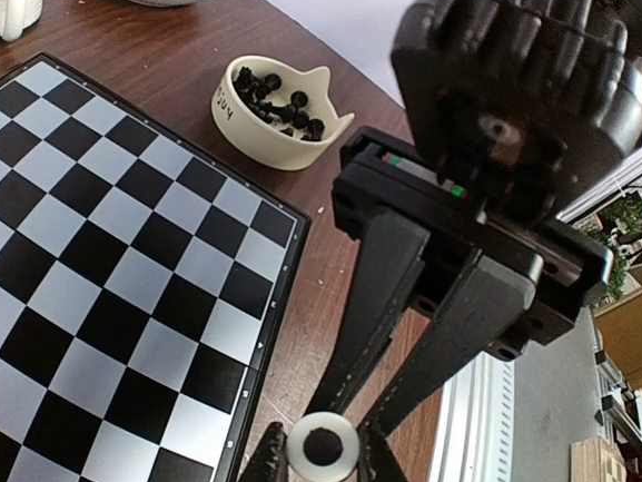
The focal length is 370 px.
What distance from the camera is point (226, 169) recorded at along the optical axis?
28.3cm

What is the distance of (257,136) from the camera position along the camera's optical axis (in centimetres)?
31.1

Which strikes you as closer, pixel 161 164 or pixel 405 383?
pixel 405 383

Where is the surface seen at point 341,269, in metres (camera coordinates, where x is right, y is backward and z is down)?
(0.017, -0.325, 0.025)

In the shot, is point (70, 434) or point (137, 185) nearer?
point (70, 434)

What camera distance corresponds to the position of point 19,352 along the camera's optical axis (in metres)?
0.138

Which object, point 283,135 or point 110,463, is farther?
point 283,135

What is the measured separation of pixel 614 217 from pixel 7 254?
3.383 ft

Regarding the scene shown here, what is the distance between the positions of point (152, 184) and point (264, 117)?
0.487 ft

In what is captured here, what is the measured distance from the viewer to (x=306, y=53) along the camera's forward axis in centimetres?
51.9

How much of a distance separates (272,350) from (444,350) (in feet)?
0.506

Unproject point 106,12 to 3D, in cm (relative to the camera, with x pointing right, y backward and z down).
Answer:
(-23.7, -31.5, -25.3)

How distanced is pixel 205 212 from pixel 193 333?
0.288ft

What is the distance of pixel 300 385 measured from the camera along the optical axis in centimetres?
24.3

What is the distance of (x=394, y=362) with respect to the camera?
0.305m

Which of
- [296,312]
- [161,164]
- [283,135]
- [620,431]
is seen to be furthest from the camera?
[620,431]

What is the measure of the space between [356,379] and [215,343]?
13.0cm

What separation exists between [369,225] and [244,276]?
151mm

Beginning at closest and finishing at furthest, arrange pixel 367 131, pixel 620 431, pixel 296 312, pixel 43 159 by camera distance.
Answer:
1. pixel 367 131
2. pixel 43 159
3. pixel 296 312
4. pixel 620 431

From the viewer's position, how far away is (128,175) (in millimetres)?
227

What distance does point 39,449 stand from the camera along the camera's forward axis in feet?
0.399

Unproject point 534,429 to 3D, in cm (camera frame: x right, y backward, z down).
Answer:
(26.7, -37.5, 23.4)

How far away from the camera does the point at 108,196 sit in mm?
211
